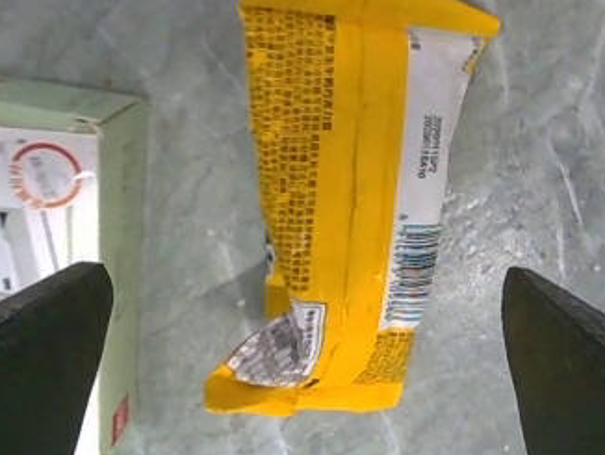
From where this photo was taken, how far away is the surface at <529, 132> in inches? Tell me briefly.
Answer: Around 7.8 inches.
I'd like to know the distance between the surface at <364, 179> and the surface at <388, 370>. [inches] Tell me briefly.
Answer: Just about 2.6 inches.
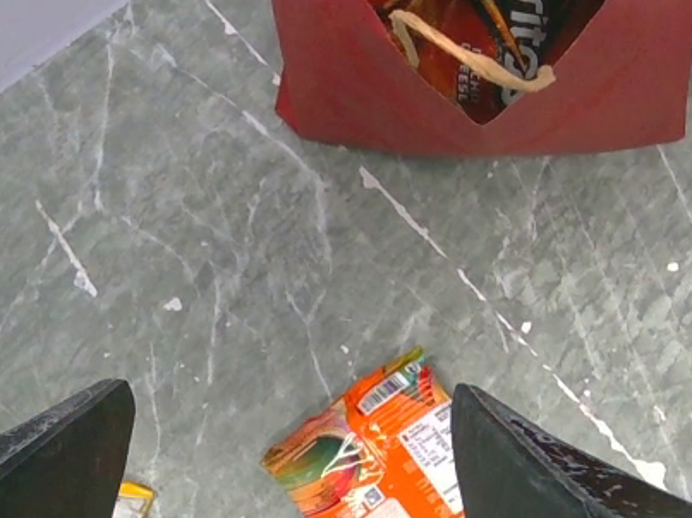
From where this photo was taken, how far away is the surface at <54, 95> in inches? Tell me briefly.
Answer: Around 23.3 inches.
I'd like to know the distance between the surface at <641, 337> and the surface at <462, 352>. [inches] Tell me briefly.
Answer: Just about 4.8 inches.
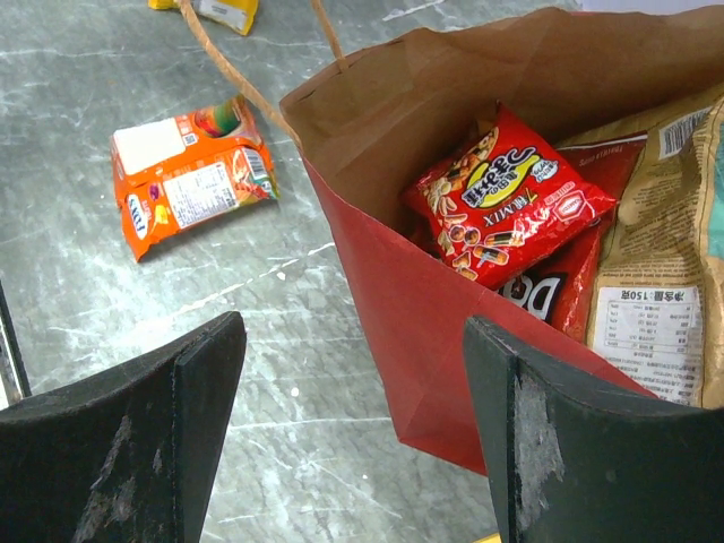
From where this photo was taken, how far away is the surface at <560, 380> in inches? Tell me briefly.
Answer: Around 3.4 inches.
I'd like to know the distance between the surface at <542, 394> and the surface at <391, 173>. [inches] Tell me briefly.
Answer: Just about 11.5 inches.
